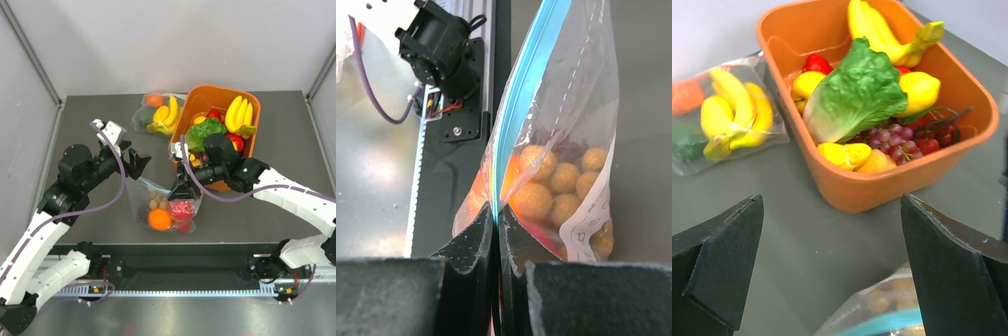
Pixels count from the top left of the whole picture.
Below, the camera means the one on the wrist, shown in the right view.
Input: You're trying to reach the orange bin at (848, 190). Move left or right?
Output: Right
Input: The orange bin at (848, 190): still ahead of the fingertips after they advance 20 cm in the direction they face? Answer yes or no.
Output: No
